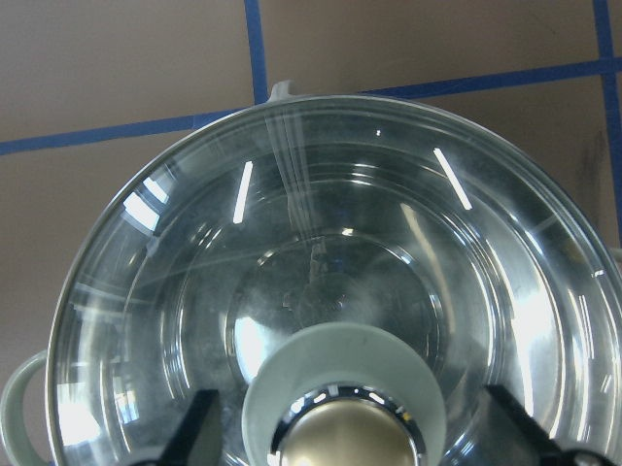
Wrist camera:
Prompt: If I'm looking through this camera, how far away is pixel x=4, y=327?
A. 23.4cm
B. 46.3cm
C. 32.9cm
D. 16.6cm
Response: C.

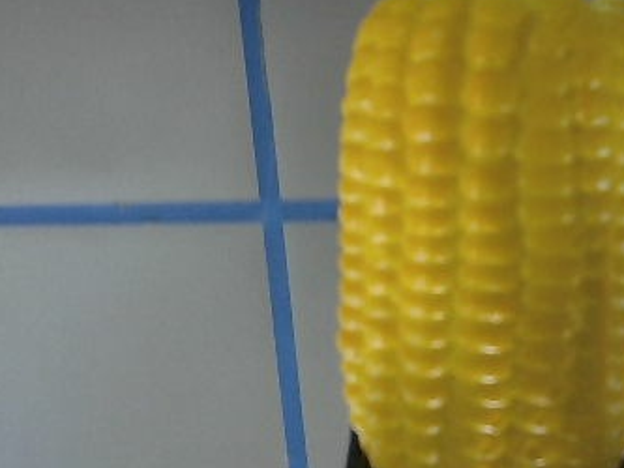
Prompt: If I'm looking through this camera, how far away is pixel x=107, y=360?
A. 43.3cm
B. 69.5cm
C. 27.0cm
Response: A.

